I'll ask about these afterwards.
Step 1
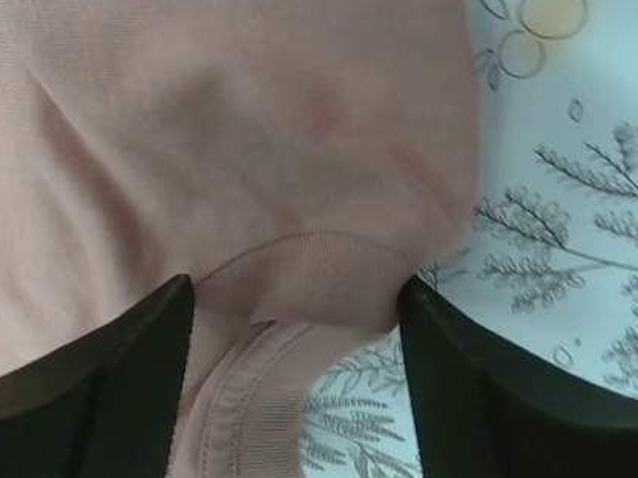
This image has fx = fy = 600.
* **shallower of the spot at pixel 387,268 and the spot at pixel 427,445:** The spot at pixel 427,445.
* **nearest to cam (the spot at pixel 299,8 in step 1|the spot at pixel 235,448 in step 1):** The spot at pixel 299,8 in step 1.
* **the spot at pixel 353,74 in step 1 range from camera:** 0.12 metres.
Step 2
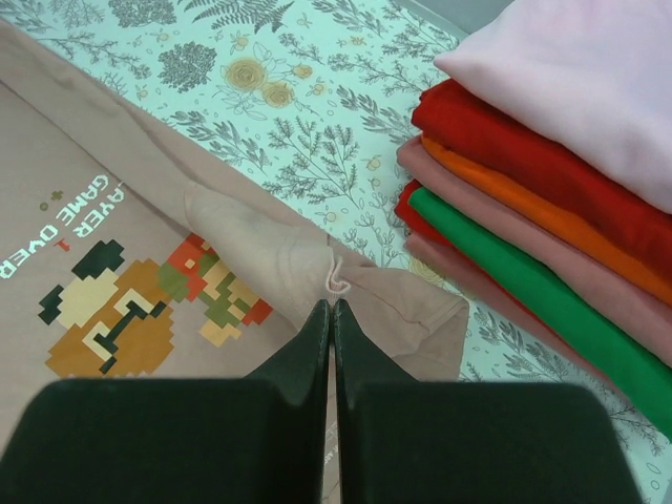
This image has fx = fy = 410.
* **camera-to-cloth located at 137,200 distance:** 0.36 metres.
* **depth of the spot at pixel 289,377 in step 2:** 0.08 metres.
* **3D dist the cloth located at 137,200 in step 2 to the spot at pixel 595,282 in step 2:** 0.36 metres.
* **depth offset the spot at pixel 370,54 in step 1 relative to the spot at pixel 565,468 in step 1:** 0.07 metres.
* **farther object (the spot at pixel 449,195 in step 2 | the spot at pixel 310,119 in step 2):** The spot at pixel 310,119 in step 2.
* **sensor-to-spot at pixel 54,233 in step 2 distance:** 0.35 metres.
